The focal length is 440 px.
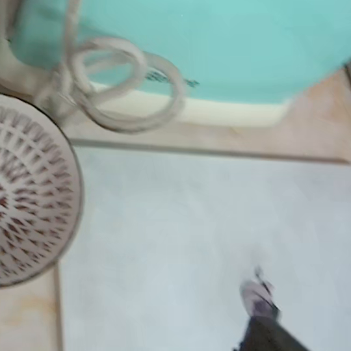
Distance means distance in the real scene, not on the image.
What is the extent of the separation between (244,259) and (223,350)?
64mm

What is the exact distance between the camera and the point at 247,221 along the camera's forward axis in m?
0.390

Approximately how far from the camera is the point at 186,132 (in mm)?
403

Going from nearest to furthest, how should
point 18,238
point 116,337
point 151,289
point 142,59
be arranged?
point 142,59 → point 18,238 → point 116,337 → point 151,289

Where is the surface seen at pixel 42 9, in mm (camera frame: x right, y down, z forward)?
(-80, -97, 256)

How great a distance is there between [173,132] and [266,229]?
3.88 inches

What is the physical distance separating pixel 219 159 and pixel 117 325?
157mm

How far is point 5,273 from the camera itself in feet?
0.797

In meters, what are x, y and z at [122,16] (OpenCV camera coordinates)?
(-0.031, -0.092, 0.269)

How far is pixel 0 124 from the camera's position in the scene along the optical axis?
0.273 meters

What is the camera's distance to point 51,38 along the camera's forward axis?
27.7 centimetres

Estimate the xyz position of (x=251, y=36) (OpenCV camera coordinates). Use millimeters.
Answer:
(48, -88, 315)

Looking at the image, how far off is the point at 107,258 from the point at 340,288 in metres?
0.191

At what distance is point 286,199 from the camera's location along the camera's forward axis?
41.7 cm

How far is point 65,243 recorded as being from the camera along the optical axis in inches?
10.04

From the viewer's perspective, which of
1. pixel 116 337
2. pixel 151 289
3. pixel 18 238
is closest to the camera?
pixel 18 238

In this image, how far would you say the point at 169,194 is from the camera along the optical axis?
0.361 m

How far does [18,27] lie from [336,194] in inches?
12.09

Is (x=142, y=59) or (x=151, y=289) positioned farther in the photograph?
(x=151, y=289)

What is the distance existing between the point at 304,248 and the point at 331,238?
0.029m

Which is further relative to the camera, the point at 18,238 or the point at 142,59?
the point at 18,238

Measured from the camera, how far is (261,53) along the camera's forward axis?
0.333 meters

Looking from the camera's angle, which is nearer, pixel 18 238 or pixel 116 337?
pixel 18 238
